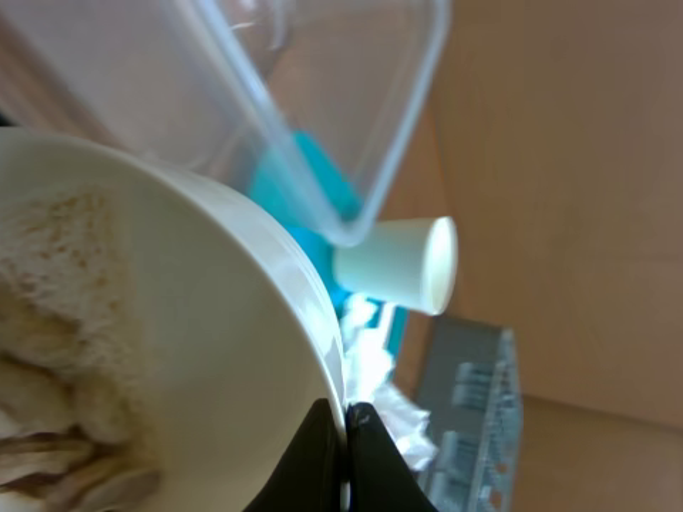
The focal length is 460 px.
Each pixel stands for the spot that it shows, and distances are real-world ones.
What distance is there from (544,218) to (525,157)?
0.399 ft

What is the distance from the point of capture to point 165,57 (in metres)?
0.220

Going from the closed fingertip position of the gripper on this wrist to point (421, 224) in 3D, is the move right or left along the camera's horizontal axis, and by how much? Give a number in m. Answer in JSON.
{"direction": "right", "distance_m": 0.061}

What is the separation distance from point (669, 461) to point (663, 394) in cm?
21.7

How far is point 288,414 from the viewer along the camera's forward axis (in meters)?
0.110

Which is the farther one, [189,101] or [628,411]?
[628,411]

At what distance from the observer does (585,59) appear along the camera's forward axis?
463 millimetres

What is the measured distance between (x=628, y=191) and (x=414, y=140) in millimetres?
289

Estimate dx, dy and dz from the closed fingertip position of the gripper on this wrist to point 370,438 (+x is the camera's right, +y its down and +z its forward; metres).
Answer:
(0.005, -0.005, -0.021)

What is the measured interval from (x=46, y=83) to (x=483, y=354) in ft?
1.934

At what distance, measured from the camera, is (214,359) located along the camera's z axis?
0.112 metres

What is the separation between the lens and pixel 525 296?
33.85 inches

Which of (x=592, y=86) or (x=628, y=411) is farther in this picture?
(x=628, y=411)

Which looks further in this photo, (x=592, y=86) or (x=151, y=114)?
(x=592, y=86)

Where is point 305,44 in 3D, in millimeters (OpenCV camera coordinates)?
(-25, -144, 315)

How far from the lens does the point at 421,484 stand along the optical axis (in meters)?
0.574

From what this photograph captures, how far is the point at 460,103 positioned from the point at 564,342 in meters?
0.610

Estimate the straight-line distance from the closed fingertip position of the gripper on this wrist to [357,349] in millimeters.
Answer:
280

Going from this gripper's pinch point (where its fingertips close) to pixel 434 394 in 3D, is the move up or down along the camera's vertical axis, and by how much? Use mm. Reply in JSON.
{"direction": "down", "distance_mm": 155}

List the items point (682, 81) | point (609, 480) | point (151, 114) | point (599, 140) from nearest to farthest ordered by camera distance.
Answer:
point (151, 114)
point (682, 81)
point (599, 140)
point (609, 480)

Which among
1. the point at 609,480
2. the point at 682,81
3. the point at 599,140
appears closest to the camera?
the point at 682,81

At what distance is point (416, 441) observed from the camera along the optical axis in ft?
1.188

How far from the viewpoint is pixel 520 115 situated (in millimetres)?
547

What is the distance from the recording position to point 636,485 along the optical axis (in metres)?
1.057

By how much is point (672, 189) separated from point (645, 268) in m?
0.169

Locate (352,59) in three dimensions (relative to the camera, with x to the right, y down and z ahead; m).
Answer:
(0.007, -0.129, 0.303)

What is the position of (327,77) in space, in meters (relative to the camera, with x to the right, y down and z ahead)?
(-0.010, -0.130, 0.338)
